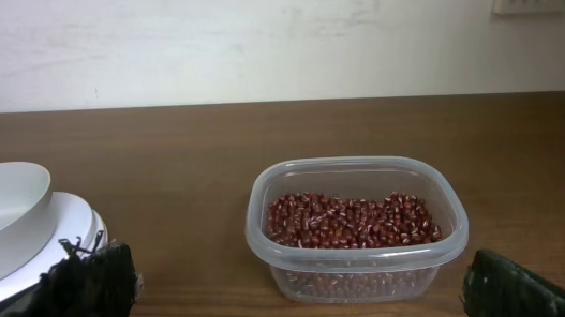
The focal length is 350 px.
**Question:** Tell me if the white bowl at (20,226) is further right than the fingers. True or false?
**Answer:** false

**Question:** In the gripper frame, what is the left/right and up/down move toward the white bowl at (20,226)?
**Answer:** left 207 mm, then down 92 mm

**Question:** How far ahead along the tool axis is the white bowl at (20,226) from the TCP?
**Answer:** 127 mm

